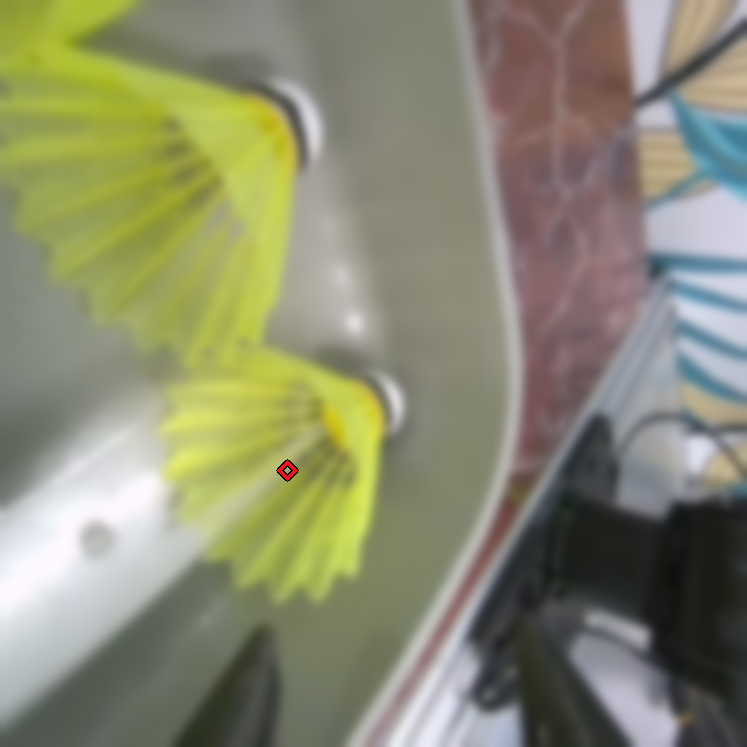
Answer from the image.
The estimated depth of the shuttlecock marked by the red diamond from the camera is 17 cm.
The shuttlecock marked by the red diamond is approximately 6 cm in width.
